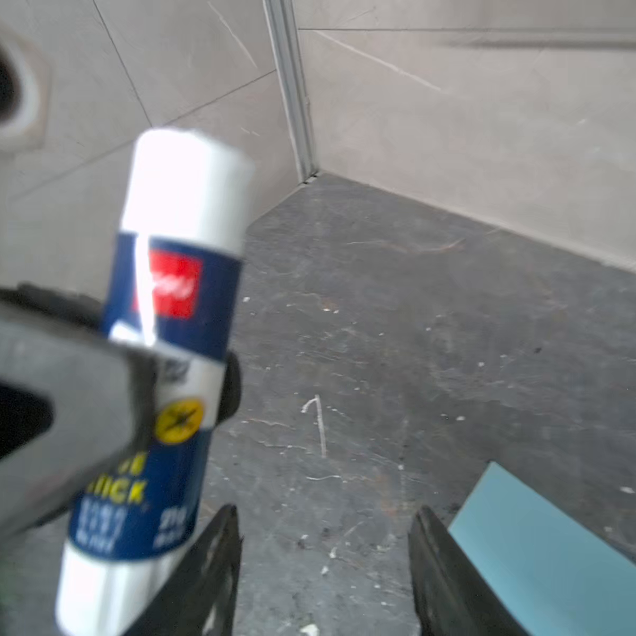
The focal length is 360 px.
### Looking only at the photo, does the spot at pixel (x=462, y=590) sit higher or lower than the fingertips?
lower

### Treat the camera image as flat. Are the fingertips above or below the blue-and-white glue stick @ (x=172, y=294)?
below

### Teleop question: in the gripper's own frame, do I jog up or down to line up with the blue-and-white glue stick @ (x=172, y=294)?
up

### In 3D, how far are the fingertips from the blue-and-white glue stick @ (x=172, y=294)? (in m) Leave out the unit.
0.066

